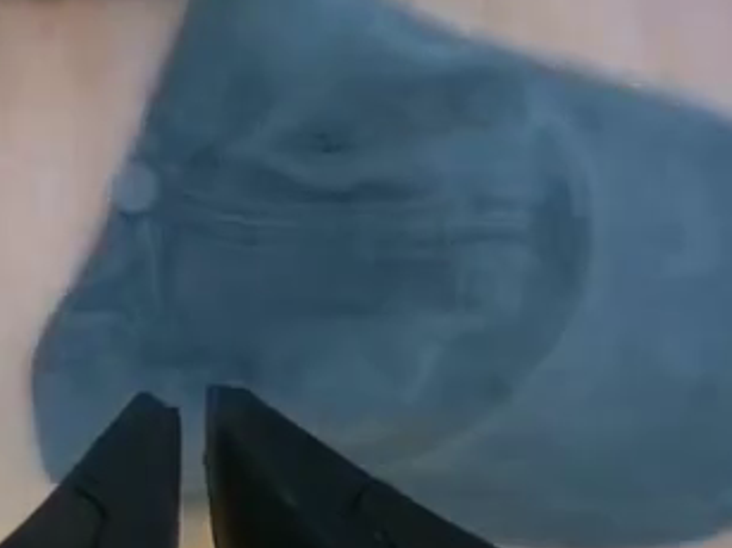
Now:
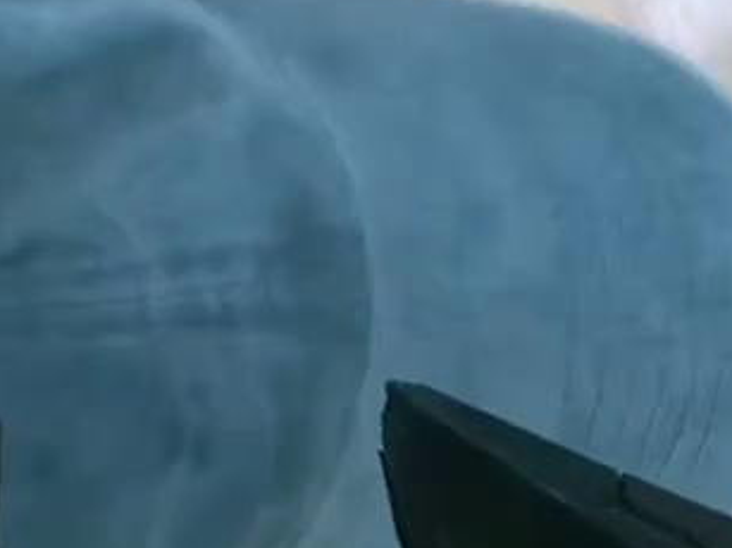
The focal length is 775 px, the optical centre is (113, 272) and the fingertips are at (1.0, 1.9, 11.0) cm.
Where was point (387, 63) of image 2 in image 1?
[630, 131]
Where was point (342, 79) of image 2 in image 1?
[597, 131]
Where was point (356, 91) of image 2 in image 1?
[605, 140]
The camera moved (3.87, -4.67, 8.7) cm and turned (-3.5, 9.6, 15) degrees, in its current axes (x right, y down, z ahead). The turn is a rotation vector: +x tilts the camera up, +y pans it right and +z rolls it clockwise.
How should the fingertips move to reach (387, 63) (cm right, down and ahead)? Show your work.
In image 1: (630, 131)
Lens distortion: small
Corrected for the turn = (630, 131) rotated by (3.5, -9.6, -15) degrees = (414, -9)
Disparity in y = -9 − 63 = -72 px
Pixels from centre = -9 − 272 = -281 px
Depth = (focal length × move down − pixels from centre × move ahead) / disparity = (775 × (-4.67) − (-281) × 8.7) / (-72) = (-3619.25 − (-2444.7)) / (-72) = -1174.55 / (-72) = 16.3 cm
Right of the camera = (x − centre x) × depth / focal length = (387 − 113) × 16.3 / 775 = 5.8 cm
Down from the camera = (y − centre y) × depth / focal length = (63 − 272) × 16.3 / 775 = -4.4 cm
Offset = (right, down, depth) − fingertips = (5.8, -4.4, 16.3) − (1.0, 1.9, 11.0) = (4.8, -6.3, 5.3) cm
Is that point where the fingertips would close? no
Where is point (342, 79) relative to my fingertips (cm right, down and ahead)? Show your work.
In image 1: (597, 131)
Lens distortion: small
Corrected for the turn = (597, 131) rotated by (3.5, -9.6, -15) degrees = (386, -2)
Disparity in y = -2 − 79 = -81 px
Pixels from centre = -2 − 272 = -274 px
Depth = (focal length × move down − pixels from centre × move ahead) / disparity = (775 × (-4.67) − (-274) × 8.7) / (-81) = (-3619.25 − (-2383.8)) / (-81) = -1235.45 / (-81) = 15.3 cm
Right of the camera = (x − centre x) × depth / focal length = (342 − 113) × 15.3 / 775 = 4.5 cm
Down from the camera = (y − centre y) × depth / focal length = (79 − 272) × 15.3 / 775 = -3.8 cm
Offset = (right, down, depth) − fingertips = (4.5, -3.8, 15.3) − (1.0, 1.9, 11.0) = (3.5, -5.7, 4.3) cm
Is that point where the fingertips would close? no
